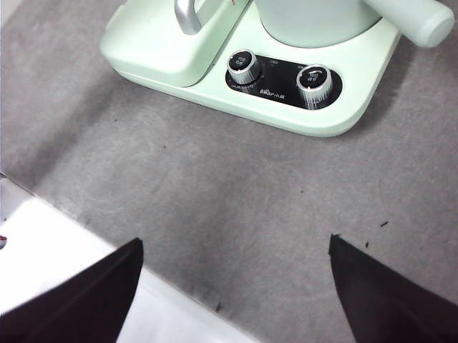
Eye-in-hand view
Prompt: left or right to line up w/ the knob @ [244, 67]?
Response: right

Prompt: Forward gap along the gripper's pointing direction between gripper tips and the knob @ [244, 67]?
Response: 0.265 meters

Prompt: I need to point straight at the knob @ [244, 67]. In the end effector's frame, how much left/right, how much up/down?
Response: right: 0.010 meters, up: 0.050 meters

